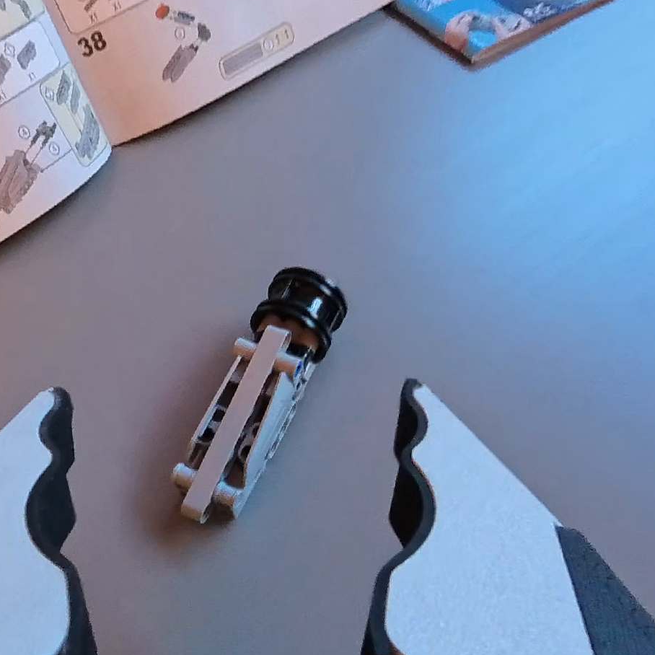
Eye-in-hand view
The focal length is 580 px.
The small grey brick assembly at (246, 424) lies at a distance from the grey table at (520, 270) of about 129 millimeters.
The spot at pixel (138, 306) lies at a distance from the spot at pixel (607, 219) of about 195 millimeters.
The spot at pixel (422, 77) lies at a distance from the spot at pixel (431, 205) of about 89 millimeters.
